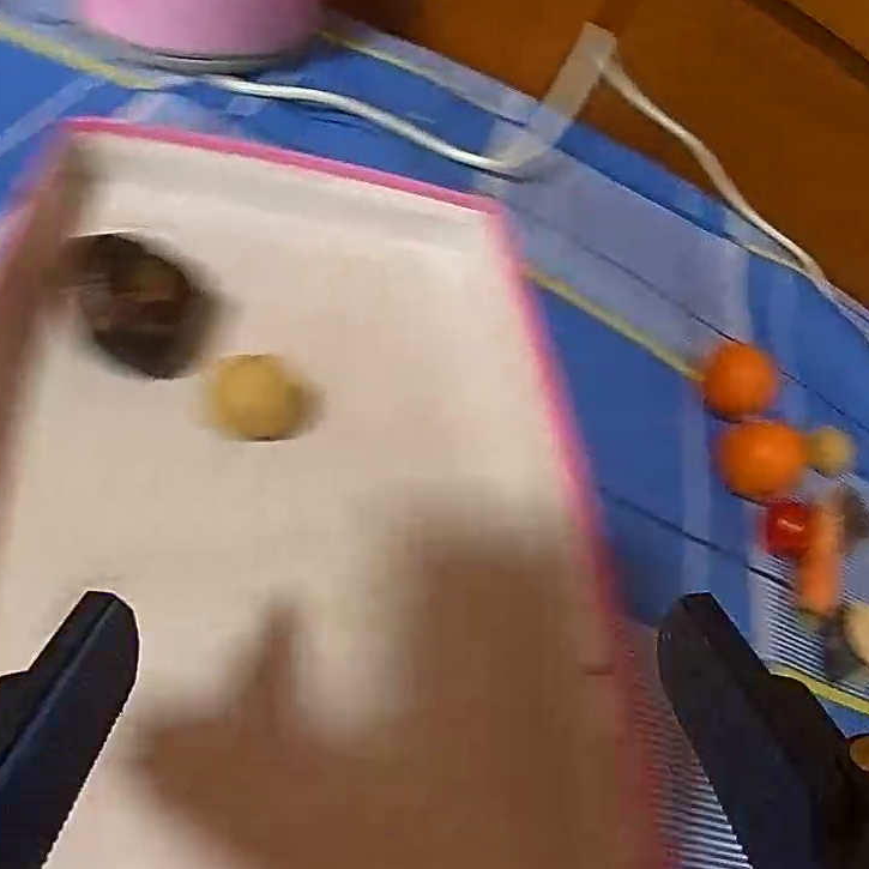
**With left and right reversed by mistake, which of the small tan round fruit at 258,398 or the red fruit at 790,527 would be picked as 'the one on the right'?
[A] the red fruit
[B] the small tan round fruit**
[B]

**Drawing a vertical divider line midway between the red fruit at 790,527 and the small tan round fruit at 258,398, which side of it is the red fruit at 790,527 on, left or right?
[A] left
[B] right**
[B]

**Suppose someone pokes the dark brown fruit at 143,307 so it slides left in the picture; does it go toward the centre or away from the centre of the frame?
[A] toward the centre
[B] away from the centre**
[B]

**If the dark brown fruit at 143,307 were pushed sideways toward the image's middle, would it go left or right?
[A] left
[B] right**
[B]

